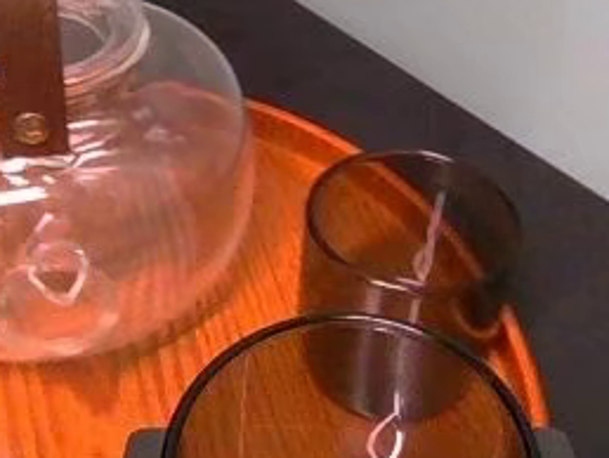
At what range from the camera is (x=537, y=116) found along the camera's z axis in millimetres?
426

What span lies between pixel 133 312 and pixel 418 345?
126 millimetres

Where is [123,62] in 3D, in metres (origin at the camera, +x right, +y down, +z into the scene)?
(-0.055, -0.051, 0.283)

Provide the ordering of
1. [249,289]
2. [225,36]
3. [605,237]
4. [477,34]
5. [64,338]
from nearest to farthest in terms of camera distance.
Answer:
[64,338] → [249,289] → [605,237] → [477,34] → [225,36]

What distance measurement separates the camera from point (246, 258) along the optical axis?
35.1 centimetres

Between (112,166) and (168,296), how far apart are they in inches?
1.90

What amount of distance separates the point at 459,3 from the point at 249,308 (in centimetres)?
19.6

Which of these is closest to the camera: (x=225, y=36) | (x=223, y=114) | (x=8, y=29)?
(x=8, y=29)

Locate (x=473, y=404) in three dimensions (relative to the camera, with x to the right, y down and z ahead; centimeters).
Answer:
(3.3, 3.4, 18.4)

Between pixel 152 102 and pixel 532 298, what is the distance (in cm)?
16.0

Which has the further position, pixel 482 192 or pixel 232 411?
pixel 482 192

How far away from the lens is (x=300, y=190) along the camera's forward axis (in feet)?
1.261

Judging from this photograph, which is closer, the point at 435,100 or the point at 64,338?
the point at 64,338

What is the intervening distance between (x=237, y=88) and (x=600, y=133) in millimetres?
173

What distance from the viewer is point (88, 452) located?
0.924ft

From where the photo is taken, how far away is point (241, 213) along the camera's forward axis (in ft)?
1.055

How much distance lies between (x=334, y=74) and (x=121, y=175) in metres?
0.213

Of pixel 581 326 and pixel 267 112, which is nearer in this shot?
pixel 581 326

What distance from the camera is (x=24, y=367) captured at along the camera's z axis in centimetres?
30.4

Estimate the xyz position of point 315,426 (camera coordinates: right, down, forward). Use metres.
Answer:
(0.002, 0.041, 0.198)

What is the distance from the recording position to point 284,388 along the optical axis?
0.191 metres

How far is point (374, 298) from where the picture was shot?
0.264 meters

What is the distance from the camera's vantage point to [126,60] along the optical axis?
0.932 feet
